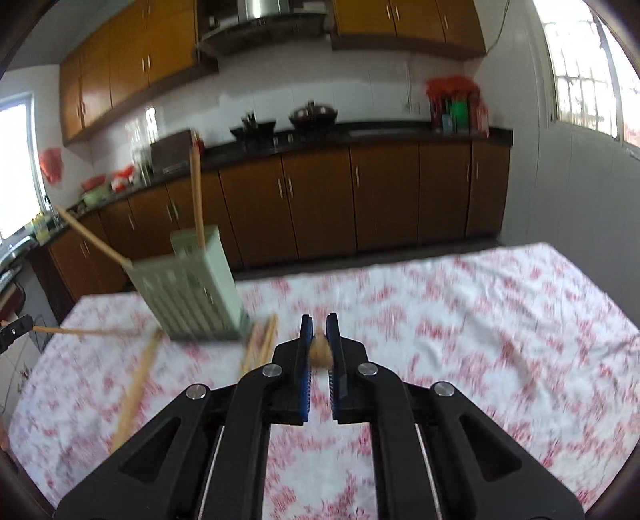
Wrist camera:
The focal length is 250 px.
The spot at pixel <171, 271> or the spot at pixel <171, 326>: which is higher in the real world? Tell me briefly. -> It's the spot at pixel <171, 271>.
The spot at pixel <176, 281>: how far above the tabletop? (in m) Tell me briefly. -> It's 0.110m up.
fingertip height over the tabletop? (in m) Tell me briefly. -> The tips are 0.143m up.
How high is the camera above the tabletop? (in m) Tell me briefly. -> The camera is at 0.241m.
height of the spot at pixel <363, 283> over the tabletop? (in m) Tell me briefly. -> It's 0.000m up.
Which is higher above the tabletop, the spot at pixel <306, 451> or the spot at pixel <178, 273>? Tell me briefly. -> It's the spot at pixel <178, 273>.
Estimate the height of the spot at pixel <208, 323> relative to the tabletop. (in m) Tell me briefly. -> Its height is 0.036m.
